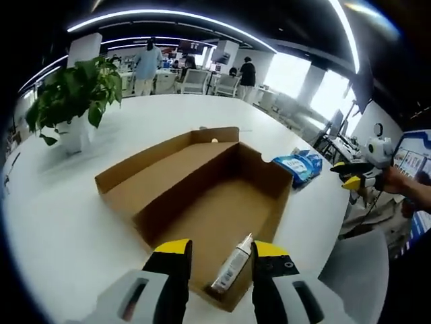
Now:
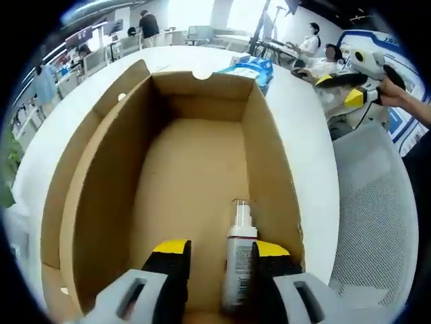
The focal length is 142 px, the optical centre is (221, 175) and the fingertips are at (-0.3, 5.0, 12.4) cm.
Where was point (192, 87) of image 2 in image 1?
[257, 163]
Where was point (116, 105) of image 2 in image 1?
[208, 145]
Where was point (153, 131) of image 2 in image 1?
[221, 176]
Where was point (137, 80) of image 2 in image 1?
[229, 140]
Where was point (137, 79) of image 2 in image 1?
[229, 140]
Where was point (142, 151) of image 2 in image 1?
[208, 184]
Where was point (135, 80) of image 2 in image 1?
[227, 139]
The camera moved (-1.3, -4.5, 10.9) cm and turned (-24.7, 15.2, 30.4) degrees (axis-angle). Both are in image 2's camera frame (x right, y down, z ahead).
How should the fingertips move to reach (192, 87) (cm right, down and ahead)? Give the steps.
Same point in image 1: (257, 163)
Lens distortion: too large to triangulate
Estimated depth ≈ 17.6 cm
Right of the camera ≈ -4.3 cm
Down from the camera ≈ -12.8 cm
Offset = (right, down, depth) - fingertips = (-4.3, -12.8, 17.6) - (-0.3, 5.0, 12.4) = (-4.0, -17.8, 5.2) cm
Is that point where the fingertips would close? no
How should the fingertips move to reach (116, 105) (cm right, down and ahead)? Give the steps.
Same point in image 1: (208, 145)
Lens distortion: too large to triangulate
Estimated depth ≈ 15.5 cm
Right of the camera ≈ -16.3 cm
Down from the camera ≈ -10.8 cm
Offset = (right, down, depth) - fingertips = (-16.3, -10.8, 15.5) - (-0.3, 5.0, 12.4) = (-16.0, -15.8, 3.1) cm
Is that point where the fingertips would close? no
